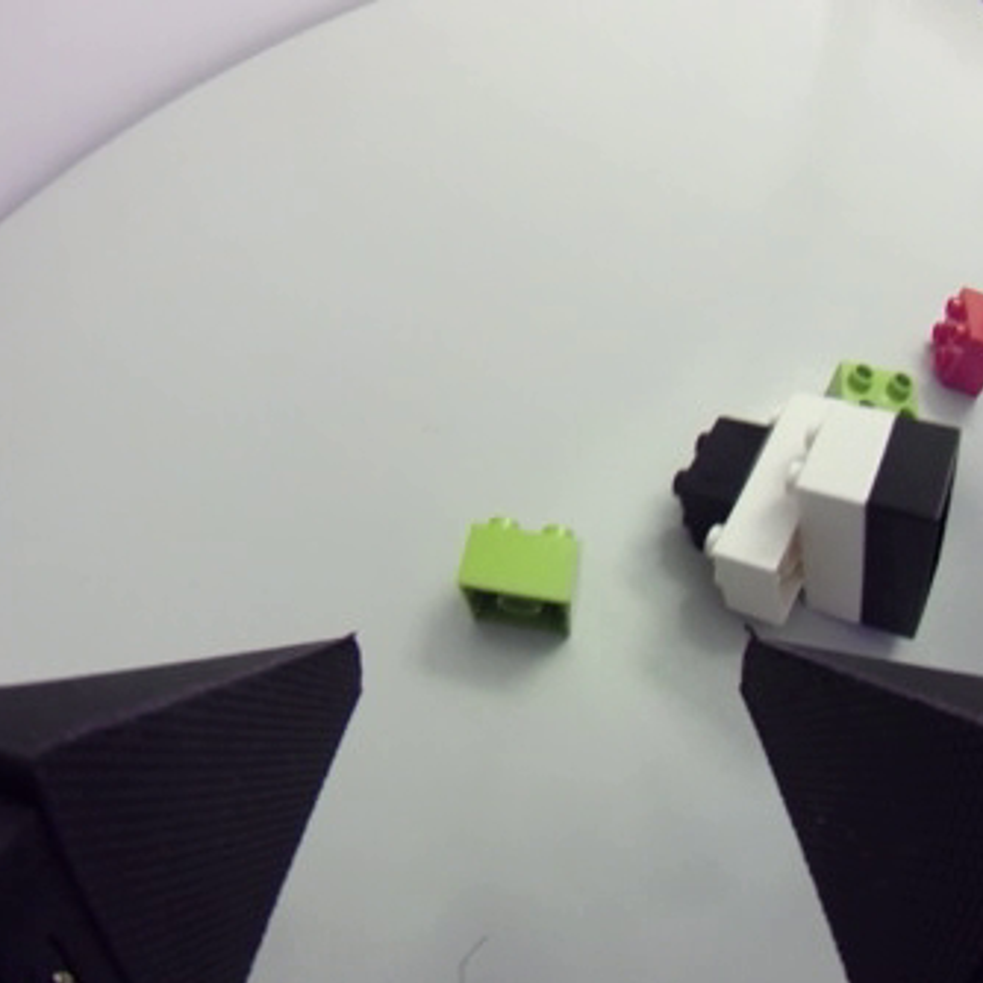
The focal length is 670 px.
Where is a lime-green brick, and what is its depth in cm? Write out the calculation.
Position in the image: (522, 560)
Edge pixels: (463, 564), (574, 582)
Size in pixels = √((574 − 463)² + (582 − 564)²) = 112 px
True size ≈ 3.0 cm
Depth = focal length × true size / size in pixels = 670 × 3.0 / 112 = 17.9 cm
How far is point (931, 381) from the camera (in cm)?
24.7
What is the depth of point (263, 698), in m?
0.077
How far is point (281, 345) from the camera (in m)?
0.267
